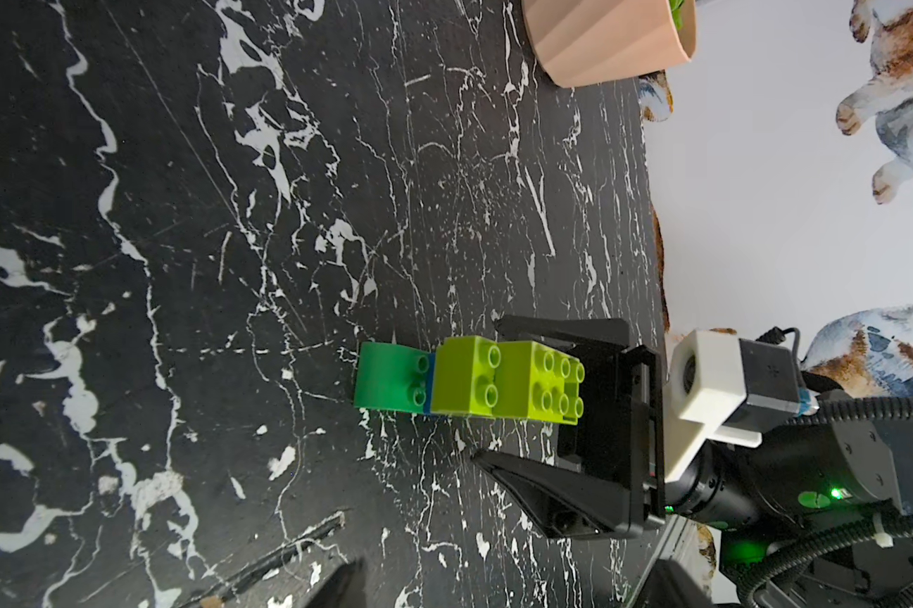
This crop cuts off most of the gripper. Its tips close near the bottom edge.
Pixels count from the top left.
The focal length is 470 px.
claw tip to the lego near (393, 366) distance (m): 0.162
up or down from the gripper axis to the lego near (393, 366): down
